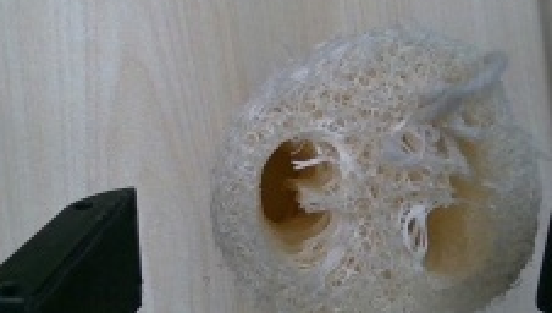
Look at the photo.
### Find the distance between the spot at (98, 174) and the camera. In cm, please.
17.6 cm.

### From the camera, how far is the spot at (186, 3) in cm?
17.8 cm.

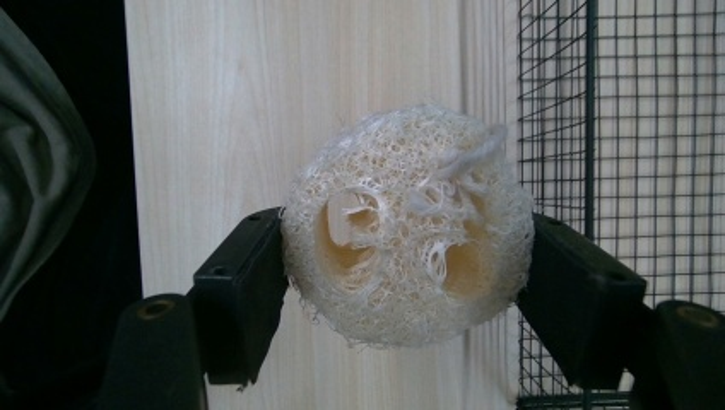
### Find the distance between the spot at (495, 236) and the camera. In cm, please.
7.7 cm.

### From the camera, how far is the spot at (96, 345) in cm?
32.0 cm.

